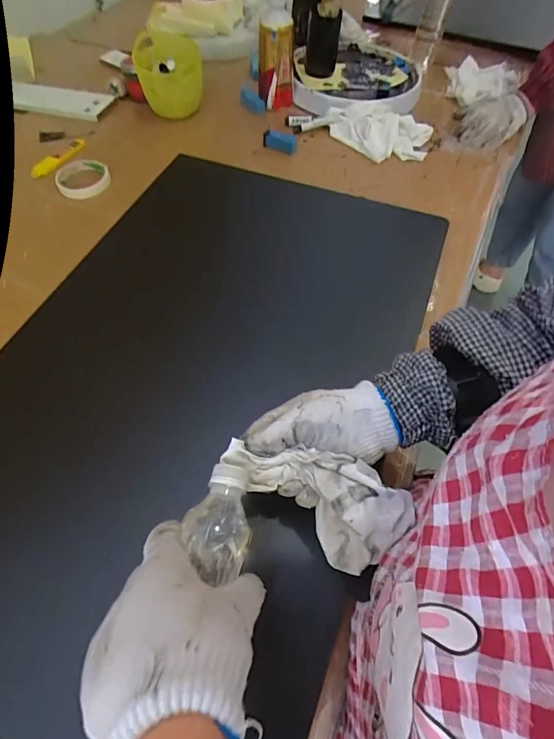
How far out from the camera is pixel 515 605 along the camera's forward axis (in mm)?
148

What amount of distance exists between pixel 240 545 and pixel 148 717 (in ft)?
0.389

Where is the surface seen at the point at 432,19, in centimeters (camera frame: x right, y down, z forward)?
(36.3, -81.4, 93.7)

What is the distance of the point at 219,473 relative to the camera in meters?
0.325

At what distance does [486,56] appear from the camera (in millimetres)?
1128

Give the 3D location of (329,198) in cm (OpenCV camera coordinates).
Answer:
(9.4, -30.5, 71.6)

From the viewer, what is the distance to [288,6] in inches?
40.40

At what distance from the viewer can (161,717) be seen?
192 millimetres

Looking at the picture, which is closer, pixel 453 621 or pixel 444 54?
pixel 453 621

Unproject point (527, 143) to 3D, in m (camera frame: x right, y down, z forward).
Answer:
(0.649, -0.585, 1.041)

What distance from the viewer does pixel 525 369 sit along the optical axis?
0.323 meters

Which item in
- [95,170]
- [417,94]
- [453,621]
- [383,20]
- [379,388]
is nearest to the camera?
[453,621]

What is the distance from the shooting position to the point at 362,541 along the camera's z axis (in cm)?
32.5

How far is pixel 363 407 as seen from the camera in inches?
13.75

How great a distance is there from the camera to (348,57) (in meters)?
0.970

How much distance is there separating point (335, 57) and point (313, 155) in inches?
14.72

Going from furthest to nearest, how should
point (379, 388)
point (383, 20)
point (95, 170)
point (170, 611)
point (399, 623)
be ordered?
point (383, 20) > point (95, 170) > point (379, 388) > point (170, 611) > point (399, 623)

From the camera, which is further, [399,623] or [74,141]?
[74,141]

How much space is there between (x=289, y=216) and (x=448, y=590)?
27.74 inches

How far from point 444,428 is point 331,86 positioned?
87.6 centimetres

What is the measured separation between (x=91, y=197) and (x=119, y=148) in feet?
0.578

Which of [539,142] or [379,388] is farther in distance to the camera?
[539,142]

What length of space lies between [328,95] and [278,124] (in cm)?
13.7
